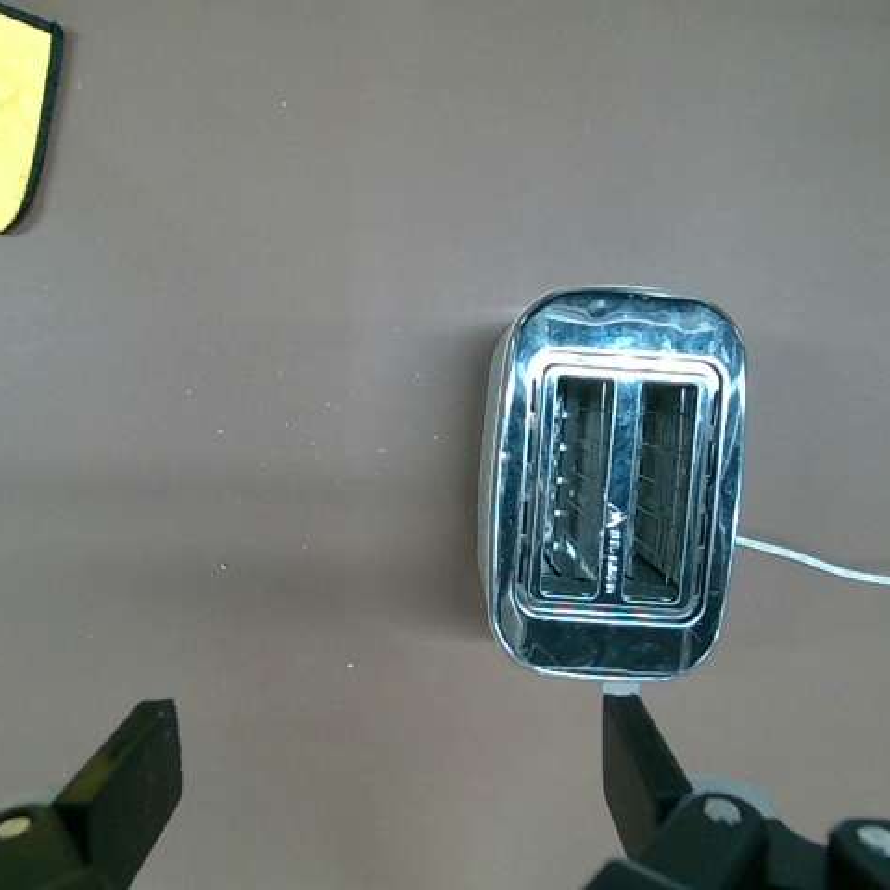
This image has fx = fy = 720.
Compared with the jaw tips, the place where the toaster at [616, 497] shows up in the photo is higher.
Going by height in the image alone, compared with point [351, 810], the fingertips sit higher.
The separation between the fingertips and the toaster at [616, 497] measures 12.2 inches.
